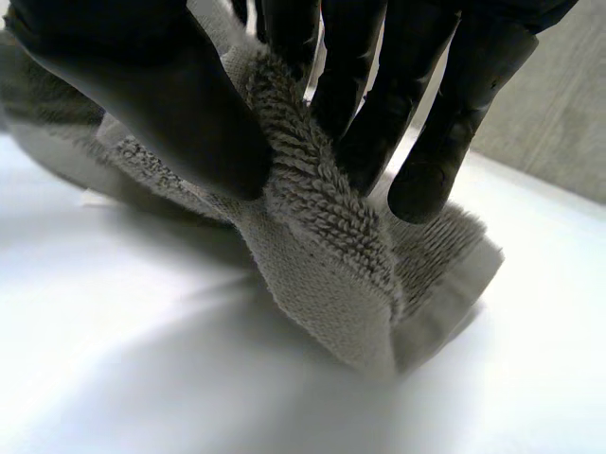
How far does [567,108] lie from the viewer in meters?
0.608

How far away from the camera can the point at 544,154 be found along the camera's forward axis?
0.639 m

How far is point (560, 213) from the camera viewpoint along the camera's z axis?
466 mm

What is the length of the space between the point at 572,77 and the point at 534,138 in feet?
0.347

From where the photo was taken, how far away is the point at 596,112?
22.94 inches

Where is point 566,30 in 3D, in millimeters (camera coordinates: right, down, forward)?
(430, -311, 595)

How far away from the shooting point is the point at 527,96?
0.646 meters

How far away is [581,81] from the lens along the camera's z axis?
0.590 metres

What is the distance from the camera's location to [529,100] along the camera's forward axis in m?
0.645

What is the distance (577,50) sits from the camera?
1.934ft

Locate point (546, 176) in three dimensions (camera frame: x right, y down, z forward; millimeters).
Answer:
(429, -83, 642)

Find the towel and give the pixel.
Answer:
(322, 218)
